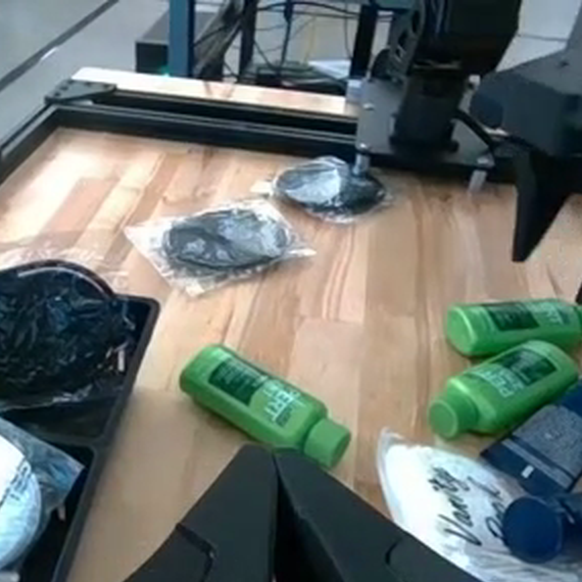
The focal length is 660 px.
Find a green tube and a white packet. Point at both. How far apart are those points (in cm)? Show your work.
Green tube: pixel (280, 417), depth: about 35.7 cm
White packet: pixel (450, 497), depth: about 30.5 cm
Difference in the image plane: about 8.0 cm
Depth difference = 35.7 - 30.5 = 5.2 cm
Distance = sqrt(difference in the image plane^2 + depth difference^2) = sqrt(8.0^2 + 5.2^2) = 9.5 cm
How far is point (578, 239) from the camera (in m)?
0.568
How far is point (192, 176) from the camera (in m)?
0.628
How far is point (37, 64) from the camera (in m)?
3.782
